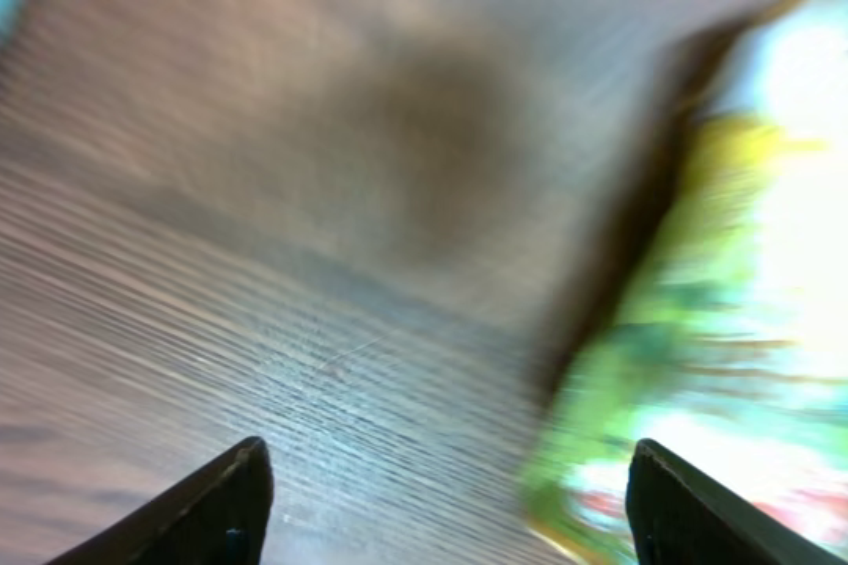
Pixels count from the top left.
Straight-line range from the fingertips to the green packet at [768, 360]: 0.103m.
